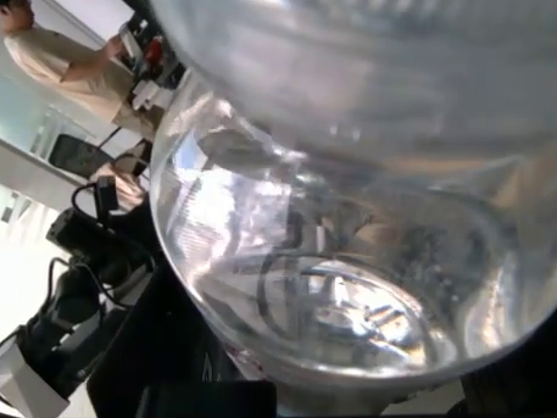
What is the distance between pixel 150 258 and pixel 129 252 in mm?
30

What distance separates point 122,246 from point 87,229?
0.165 feet

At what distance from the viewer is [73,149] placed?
2686 mm

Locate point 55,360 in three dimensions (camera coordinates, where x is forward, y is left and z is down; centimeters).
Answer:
(57.6, 32.2, 21.9)

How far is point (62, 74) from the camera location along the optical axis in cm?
210.2

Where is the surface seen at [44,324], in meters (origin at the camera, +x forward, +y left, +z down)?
(0.570, 0.333, 0.166)

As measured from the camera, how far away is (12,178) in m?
2.21

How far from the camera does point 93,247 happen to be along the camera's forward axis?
1.764ft

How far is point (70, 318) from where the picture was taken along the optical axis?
562 mm

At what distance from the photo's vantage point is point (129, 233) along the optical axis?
55.5cm

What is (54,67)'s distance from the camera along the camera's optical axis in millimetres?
2075

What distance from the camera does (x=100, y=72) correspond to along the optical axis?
86.10 inches

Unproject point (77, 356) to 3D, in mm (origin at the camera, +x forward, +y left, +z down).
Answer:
(574, 289, 213)

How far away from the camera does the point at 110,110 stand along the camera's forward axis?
7.628ft
